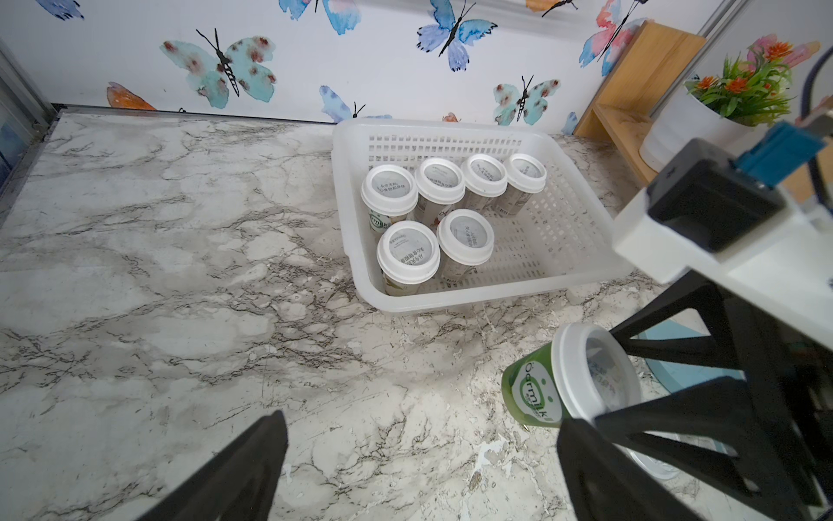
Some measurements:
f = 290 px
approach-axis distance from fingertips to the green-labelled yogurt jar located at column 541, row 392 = 2.8 in
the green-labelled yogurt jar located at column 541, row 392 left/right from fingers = right 3.1 in
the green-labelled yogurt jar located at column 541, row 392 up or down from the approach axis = down
